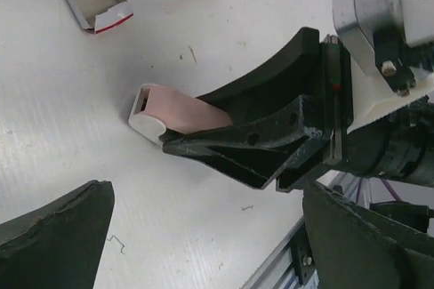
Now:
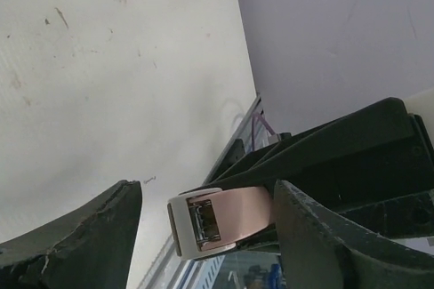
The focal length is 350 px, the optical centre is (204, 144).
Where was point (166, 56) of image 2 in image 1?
hidden
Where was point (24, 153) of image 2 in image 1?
[149, 162]
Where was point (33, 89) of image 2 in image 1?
hidden
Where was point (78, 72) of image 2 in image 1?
hidden
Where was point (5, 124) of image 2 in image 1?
[139, 137]
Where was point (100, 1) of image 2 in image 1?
[224, 43]
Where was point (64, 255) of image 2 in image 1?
on the gripper
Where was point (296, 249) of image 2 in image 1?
on the gripper
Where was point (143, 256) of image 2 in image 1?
[232, 280]
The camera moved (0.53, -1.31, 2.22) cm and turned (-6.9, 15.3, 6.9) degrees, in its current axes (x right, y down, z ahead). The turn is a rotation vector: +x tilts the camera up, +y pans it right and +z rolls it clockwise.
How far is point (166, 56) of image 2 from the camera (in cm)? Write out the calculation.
Same point in image 1: hidden, so can't triangulate
Depth ≈ 39.4 cm
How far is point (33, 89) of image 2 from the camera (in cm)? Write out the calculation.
Same point in image 1: hidden, so can't triangulate
Depth ≈ 22.6 cm
